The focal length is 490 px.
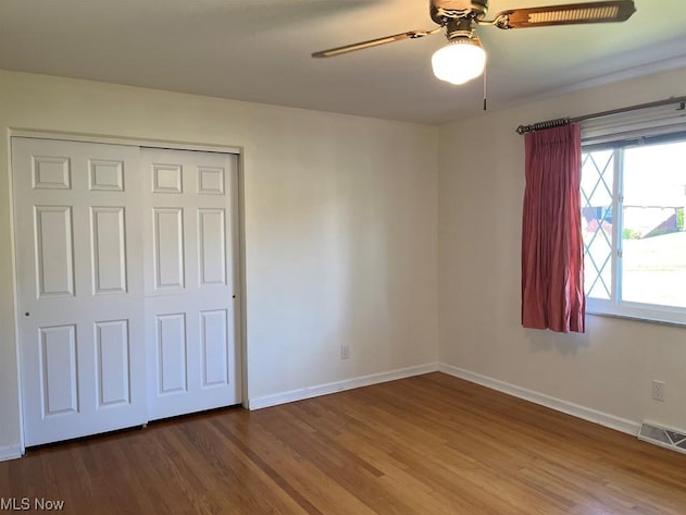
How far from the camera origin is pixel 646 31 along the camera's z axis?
99.0 inches

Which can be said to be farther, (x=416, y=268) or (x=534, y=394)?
(x=416, y=268)

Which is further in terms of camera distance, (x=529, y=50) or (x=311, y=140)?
(x=311, y=140)

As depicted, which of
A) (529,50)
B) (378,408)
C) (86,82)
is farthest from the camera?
(378,408)

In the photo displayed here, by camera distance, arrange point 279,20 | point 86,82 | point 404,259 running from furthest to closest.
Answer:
point 404,259, point 86,82, point 279,20

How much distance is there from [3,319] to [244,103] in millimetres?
2188

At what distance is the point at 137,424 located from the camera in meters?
3.51

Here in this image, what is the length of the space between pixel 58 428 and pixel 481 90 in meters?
3.72

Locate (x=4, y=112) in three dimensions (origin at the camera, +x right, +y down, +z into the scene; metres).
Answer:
(-2.07, -0.88, 3.01)

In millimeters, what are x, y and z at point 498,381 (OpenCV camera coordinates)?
(1360, 1084, 4287)

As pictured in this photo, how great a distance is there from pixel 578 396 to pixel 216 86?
11.3 ft

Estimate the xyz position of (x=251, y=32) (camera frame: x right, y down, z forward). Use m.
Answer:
(-0.46, -1.13, 2.46)

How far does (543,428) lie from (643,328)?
0.96 meters

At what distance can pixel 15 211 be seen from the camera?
3.08 meters

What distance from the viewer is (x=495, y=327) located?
432 centimetres

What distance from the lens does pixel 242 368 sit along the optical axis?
3.95 m

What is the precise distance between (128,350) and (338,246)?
185 centimetres

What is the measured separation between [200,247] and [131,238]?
1.66ft

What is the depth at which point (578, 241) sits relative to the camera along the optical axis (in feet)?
11.4

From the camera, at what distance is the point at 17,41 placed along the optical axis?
2.54m

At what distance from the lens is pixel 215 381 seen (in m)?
3.87

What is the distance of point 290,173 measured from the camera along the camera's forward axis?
403 centimetres

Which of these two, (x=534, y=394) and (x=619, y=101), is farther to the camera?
(x=534, y=394)
